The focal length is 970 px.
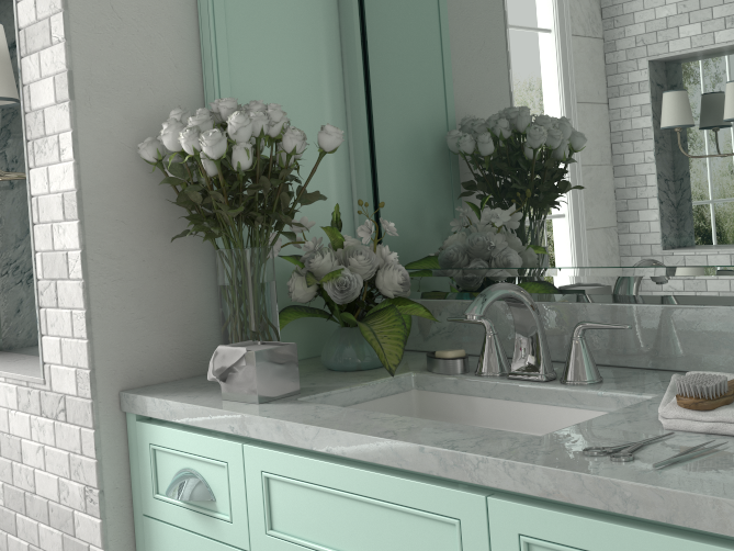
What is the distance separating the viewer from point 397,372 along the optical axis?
221 cm

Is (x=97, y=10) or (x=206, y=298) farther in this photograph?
(x=206, y=298)

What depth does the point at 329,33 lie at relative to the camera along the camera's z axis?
2573mm

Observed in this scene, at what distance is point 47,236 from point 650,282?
1349 millimetres

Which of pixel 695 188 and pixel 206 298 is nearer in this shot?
pixel 695 188

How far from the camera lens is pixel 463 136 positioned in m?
2.34

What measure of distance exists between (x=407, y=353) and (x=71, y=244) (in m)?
0.87

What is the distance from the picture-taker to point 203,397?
2057 millimetres

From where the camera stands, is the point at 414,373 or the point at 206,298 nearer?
the point at 414,373

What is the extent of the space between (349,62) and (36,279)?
3.23ft

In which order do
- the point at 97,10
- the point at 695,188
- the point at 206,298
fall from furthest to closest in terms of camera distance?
the point at 206,298 > the point at 97,10 > the point at 695,188

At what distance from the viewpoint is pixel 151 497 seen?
7.06ft

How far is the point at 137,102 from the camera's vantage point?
7.33 ft

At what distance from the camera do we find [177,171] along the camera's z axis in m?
2.11

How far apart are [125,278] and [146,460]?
411 millimetres

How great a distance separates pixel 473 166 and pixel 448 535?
1.05 meters

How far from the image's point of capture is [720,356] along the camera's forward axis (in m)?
1.92

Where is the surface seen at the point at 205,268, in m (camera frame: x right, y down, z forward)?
(-0.40, -0.02, 2.37)

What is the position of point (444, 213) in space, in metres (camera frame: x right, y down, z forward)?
(0.19, -0.15, 2.41)

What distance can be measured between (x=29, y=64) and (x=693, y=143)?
1496mm

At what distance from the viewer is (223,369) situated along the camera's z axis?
78.4 inches

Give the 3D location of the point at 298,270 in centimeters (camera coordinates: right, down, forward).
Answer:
(-16, -1, 228)

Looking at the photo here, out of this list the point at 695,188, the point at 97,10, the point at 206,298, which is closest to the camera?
the point at 695,188
